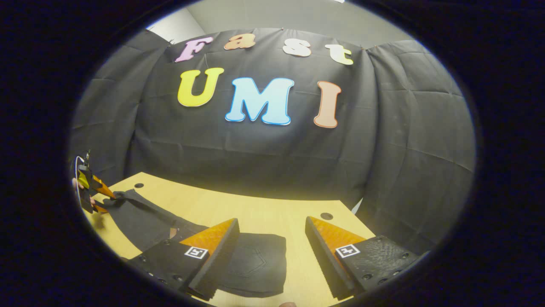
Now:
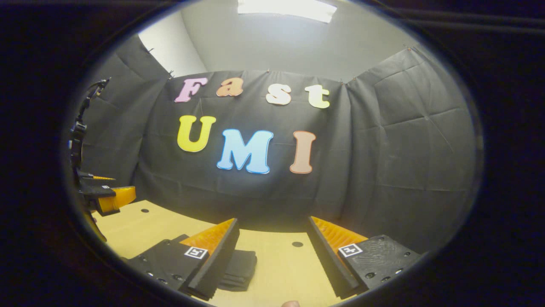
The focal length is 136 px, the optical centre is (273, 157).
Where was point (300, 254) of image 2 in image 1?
hidden
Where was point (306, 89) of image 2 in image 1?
[327, 46]
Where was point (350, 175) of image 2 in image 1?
[377, 135]
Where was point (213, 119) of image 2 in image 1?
[221, 70]
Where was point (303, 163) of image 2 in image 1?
[328, 117]
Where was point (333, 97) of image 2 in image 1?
[355, 57]
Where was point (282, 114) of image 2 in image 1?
[303, 64]
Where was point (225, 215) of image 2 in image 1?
[235, 180]
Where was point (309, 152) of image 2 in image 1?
[335, 105]
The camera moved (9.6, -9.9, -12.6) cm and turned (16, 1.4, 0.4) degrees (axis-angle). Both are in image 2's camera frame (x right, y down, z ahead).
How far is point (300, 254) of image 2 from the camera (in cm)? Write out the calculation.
In image 1: hidden, so can't triangulate
Estimated depth ≈ 43.1 cm
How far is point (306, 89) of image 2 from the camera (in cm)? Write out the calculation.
In image 1: (327, 46)
Lens distortion: too large to triangulate
Estimated depth ≈ 97.2 cm
